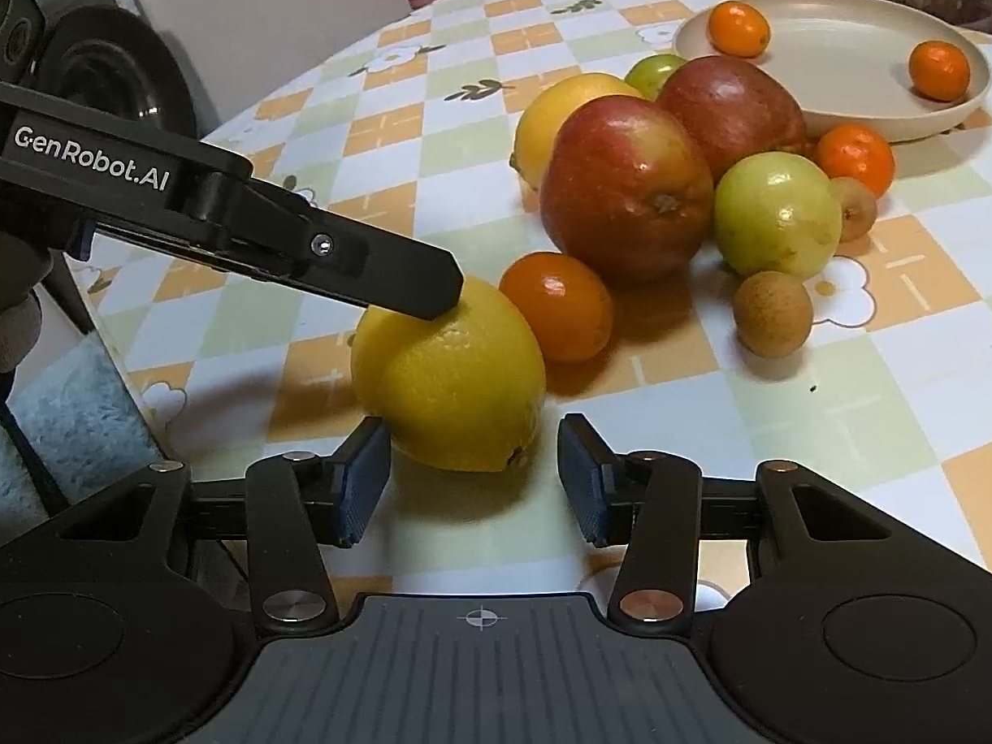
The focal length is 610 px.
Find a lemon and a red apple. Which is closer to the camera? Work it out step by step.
Lemon: at (459, 383), depth ≈ 15.4 cm
Red apple: at (625, 196), depth ≈ 18.2 cm
Comparison: 15.4 < 18.2
Closer to the camera: lemon
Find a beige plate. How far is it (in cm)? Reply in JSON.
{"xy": [838, 49], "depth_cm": 31.4}
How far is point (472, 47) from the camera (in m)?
0.475
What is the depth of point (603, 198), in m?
0.187
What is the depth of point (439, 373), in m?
0.155
